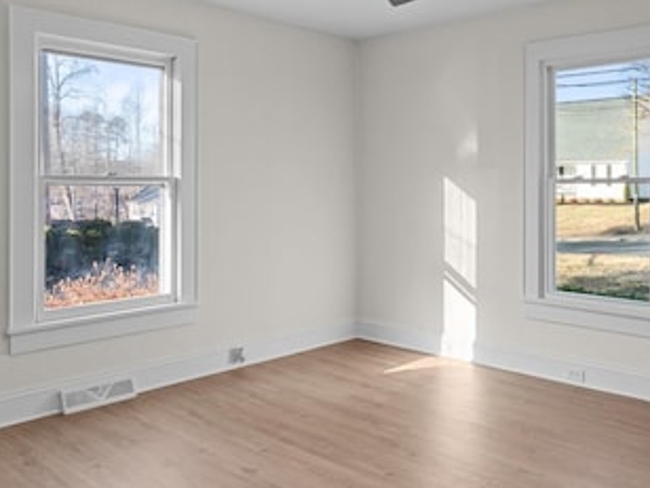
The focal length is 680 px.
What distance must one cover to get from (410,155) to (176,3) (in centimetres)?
205

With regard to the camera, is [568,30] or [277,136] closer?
[568,30]

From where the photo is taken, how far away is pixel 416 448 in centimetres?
351

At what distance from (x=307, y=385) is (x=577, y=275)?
2002 millimetres

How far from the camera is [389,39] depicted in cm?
563

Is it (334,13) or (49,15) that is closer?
(49,15)

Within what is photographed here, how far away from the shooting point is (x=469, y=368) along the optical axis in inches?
195

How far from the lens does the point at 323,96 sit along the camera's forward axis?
570cm

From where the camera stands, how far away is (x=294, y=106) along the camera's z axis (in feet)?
18.0

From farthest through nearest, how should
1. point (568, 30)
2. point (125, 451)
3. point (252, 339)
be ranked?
point (252, 339) → point (568, 30) → point (125, 451)

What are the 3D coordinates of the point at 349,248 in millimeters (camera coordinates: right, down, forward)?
(233, 35, 6001)

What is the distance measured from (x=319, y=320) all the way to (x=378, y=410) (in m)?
1.74

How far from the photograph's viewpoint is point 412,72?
17.9 feet

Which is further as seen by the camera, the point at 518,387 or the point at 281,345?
the point at 281,345

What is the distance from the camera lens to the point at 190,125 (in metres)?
4.89

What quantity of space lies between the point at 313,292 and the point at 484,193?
1.67 metres

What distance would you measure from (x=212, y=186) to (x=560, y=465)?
305 centimetres

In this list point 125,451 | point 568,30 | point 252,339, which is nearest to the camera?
point 125,451

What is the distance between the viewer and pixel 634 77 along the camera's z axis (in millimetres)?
4148

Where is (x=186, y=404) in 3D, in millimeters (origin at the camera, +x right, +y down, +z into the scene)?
(-825, 989, 4435)

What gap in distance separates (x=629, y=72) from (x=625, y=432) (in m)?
2.26

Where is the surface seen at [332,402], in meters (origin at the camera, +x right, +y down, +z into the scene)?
(0.06, 0.99, 4.33)

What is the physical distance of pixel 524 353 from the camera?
474cm
